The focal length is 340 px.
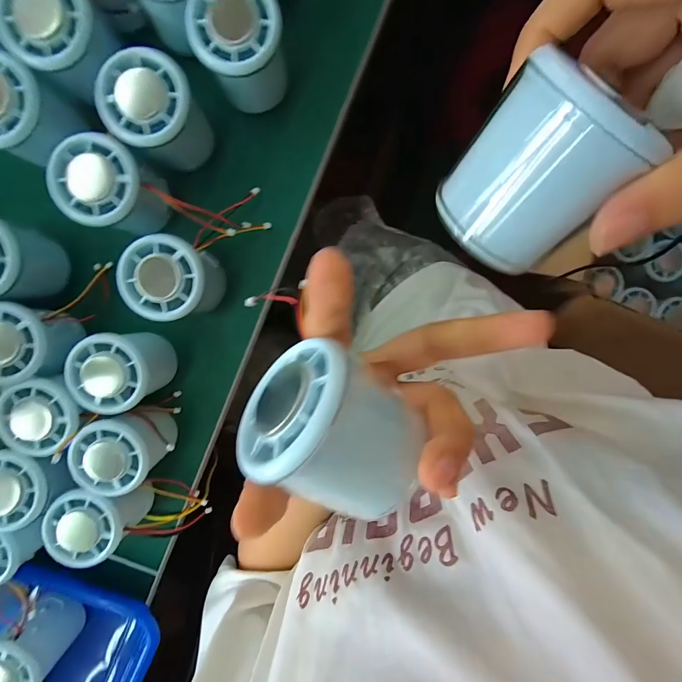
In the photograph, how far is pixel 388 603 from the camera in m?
0.184

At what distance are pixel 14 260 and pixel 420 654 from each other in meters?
0.334

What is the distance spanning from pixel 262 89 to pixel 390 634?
0.355 m

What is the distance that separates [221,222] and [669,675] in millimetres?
313

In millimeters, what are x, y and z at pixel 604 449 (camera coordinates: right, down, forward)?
(141, 58, 182)

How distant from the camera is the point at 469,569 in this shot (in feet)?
0.573

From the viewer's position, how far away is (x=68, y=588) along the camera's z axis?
0.304 meters

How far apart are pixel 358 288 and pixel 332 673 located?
346 millimetres

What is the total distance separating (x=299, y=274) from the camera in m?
0.437

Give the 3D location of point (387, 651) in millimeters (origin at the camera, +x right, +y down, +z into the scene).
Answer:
(23, 157, 171)

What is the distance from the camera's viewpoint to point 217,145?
10.80 inches

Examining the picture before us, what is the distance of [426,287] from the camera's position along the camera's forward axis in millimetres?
372

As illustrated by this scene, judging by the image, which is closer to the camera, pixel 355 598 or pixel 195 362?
pixel 355 598

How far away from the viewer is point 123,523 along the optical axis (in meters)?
0.259

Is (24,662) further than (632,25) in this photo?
Yes

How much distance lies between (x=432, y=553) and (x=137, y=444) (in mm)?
211

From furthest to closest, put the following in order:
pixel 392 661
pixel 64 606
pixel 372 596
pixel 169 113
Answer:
pixel 64 606 > pixel 169 113 > pixel 372 596 > pixel 392 661

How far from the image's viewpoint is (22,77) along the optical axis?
0.214 m

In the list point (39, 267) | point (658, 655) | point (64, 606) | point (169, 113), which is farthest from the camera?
point (64, 606)

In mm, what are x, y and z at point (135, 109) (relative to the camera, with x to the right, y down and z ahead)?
(-132, -148, 217)

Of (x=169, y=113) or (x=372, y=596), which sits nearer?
(x=372, y=596)

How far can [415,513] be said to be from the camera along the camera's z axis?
0.222m

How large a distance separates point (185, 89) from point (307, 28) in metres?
0.115
